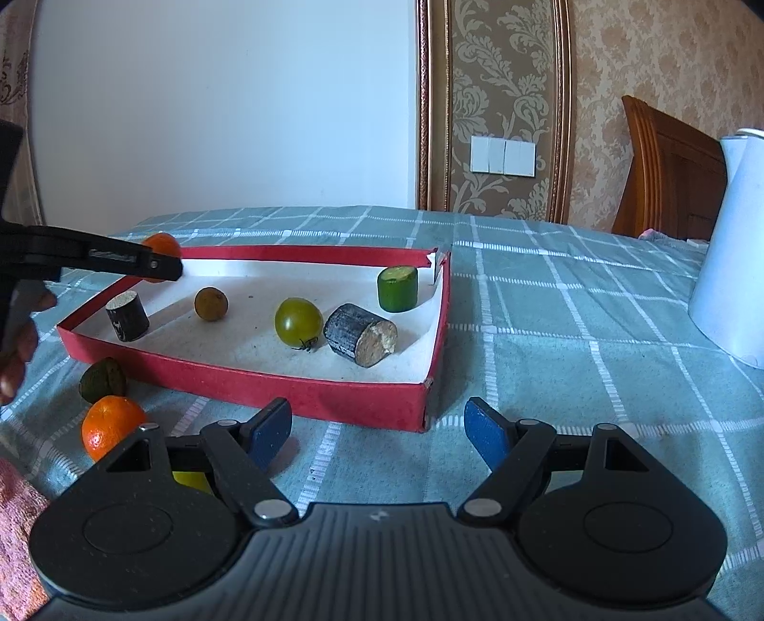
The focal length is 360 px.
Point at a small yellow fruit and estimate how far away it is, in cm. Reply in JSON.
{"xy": [210, 303], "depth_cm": 27.6}
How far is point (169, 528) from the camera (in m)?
0.045
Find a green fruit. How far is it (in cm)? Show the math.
Position in the image: (298, 320)
Edges: (290, 346), (306, 299)
Apparent size = √((306 - 290)² + (346 - 299)²) = 50 px
Physical size ≈ 3.5 cm
Distance = focal length · physical size / apparent size = 360 · 3.5 / 50 = 25.2 cm
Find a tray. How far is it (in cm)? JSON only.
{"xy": [234, 358], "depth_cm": 24.4}
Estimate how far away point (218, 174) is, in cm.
83.1
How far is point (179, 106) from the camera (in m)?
0.724
